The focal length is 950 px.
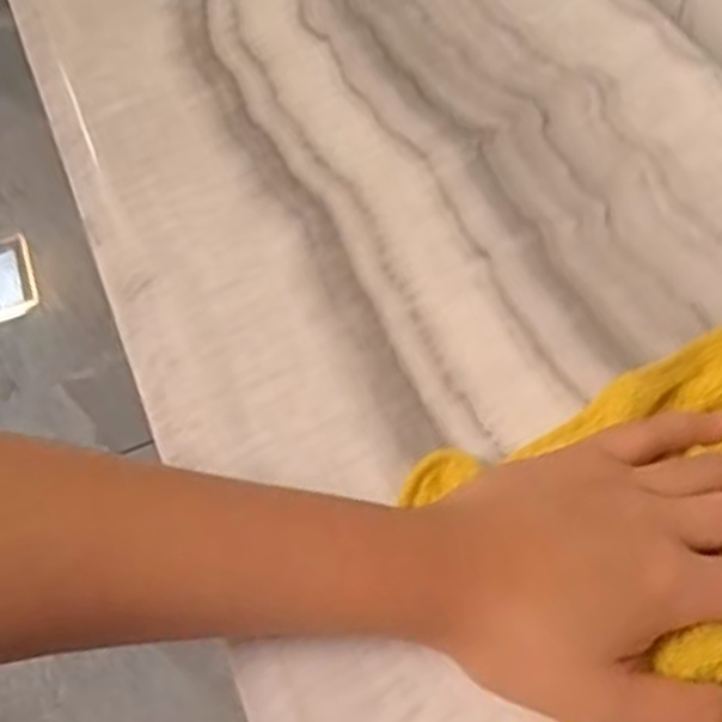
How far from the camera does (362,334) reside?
39.4cm

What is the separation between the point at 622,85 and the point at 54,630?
1.164 feet

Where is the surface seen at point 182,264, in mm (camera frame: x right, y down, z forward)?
(-77, -43, 429)

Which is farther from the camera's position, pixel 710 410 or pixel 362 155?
pixel 362 155

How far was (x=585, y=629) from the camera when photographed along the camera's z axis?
272 mm

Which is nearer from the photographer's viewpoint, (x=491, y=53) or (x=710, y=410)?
(x=710, y=410)

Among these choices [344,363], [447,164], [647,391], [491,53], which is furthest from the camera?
[491,53]

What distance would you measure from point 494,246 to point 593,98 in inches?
4.30

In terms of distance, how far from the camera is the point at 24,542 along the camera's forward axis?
0.26 meters

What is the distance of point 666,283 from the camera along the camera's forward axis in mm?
384

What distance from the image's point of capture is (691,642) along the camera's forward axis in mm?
282

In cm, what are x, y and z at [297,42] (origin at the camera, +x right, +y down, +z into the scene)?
(-3.3, -17.0, 51.2)

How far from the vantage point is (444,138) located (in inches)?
18.09

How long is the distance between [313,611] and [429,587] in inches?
1.37

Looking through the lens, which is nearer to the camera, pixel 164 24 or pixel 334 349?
pixel 334 349

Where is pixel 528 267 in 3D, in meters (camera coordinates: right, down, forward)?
(0.073, -0.040, 0.404)

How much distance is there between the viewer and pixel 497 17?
515 millimetres

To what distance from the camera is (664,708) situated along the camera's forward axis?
0.876 feet

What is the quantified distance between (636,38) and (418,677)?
1.134 ft

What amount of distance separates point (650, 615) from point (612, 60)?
306 mm

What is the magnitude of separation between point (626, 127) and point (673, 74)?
0.158ft

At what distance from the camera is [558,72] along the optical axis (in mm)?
478

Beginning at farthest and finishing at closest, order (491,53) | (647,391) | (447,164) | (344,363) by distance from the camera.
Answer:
(491,53) → (447,164) → (344,363) → (647,391)
